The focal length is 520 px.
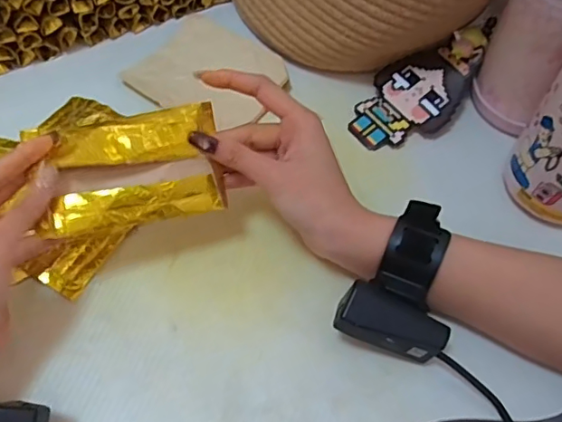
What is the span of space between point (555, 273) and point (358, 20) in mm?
241

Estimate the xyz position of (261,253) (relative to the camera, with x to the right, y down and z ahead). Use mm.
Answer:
(-15, 34, 400)

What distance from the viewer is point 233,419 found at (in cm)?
33.6

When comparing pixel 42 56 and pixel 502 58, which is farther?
pixel 42 56

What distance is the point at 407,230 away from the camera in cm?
34.6

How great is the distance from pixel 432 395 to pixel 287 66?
0.315m

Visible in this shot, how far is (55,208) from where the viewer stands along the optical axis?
333 mm

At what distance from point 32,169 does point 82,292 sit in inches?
3.82

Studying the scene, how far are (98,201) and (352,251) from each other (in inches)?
6.76

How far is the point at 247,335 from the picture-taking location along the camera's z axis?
367 millimetres

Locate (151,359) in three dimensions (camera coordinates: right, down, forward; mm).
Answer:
(-90, 104, 354)

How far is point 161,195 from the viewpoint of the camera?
1.146ft

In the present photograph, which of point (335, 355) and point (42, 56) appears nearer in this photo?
point (335, 355)

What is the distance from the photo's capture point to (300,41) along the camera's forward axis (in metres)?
0.479

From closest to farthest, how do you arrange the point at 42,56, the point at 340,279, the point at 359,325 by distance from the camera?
the point at 359,325
the point at 340,279
the point at 42,56

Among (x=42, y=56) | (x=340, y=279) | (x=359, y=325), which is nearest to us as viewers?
(x=359, y=325)

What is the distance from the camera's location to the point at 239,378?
351 mm

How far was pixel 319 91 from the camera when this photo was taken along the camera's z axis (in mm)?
488

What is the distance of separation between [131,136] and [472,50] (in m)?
0.292

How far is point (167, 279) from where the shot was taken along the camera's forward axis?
38.7 centimetres

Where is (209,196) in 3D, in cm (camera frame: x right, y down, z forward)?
(-5.0, -0.9, 36.4)

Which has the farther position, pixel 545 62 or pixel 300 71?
pixel 300 71

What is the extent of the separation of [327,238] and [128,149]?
0.143 m
